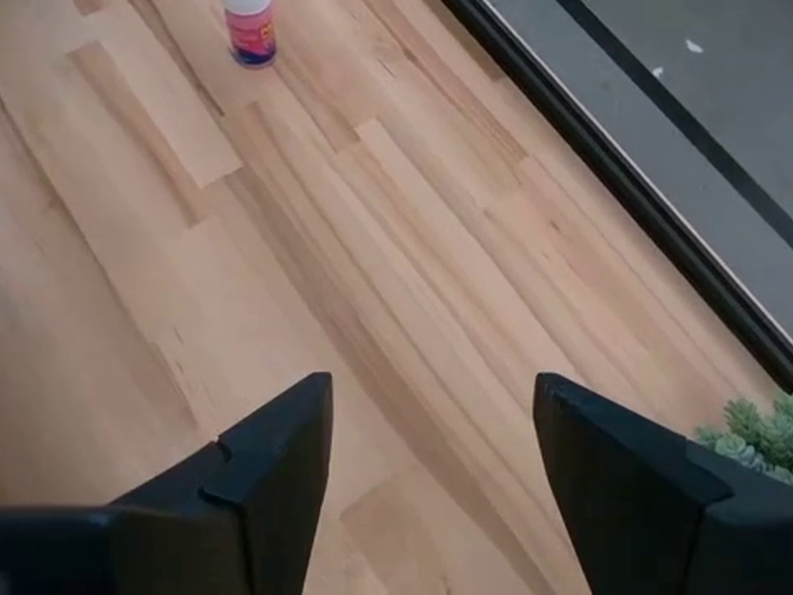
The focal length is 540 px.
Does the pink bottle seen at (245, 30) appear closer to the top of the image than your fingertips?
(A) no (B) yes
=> (B)
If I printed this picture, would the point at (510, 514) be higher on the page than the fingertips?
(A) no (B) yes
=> (A)
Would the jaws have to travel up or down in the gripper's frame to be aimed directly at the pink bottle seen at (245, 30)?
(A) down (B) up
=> (B)
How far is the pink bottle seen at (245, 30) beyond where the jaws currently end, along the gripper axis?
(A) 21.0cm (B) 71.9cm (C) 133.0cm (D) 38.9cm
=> (D)
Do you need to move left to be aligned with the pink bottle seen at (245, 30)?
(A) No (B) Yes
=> (B)
